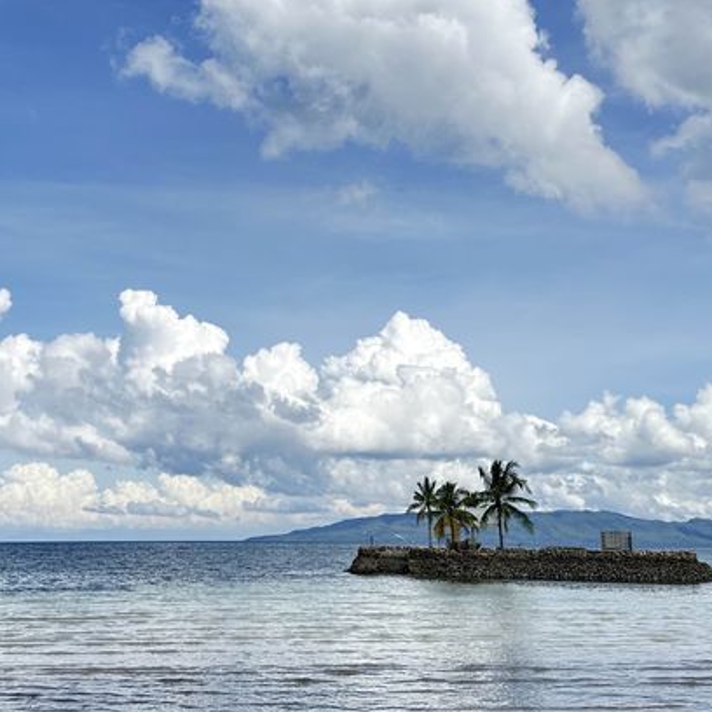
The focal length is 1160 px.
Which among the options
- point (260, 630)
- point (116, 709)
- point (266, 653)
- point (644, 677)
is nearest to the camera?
point (116, 709)

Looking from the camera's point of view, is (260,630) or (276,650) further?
(260,630)

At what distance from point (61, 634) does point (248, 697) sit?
26014 millimetres

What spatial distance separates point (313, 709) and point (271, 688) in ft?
15.9

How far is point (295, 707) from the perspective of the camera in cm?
3429

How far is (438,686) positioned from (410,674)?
344cm

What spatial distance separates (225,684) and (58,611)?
138ft

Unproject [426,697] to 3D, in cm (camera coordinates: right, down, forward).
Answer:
(214, 1053, 3685)

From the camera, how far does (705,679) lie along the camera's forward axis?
41803 millimetres

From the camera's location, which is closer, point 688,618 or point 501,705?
point 501,705

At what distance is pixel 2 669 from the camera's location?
143 feet

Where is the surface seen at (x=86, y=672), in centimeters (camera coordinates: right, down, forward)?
(-990, 1160, 4272)

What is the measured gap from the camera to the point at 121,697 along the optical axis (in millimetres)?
36299

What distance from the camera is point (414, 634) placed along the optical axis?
5980cm

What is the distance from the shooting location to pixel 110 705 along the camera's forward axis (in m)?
34.5

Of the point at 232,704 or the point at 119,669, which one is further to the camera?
the point at 119,669

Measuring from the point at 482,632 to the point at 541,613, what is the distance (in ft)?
54.0

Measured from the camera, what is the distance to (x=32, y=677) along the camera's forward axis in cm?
4097

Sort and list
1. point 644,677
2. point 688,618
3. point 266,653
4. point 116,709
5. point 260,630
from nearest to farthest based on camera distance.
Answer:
1. point 116,709
2. point 644,677
3. point 266,653
4. point 260,630
5. point 688,618

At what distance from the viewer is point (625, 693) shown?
3739 cm

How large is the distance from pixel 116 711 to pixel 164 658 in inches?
558

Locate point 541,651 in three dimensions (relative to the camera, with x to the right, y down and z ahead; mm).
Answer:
(7766, 12436, 50455)

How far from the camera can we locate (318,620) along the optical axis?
69.7m
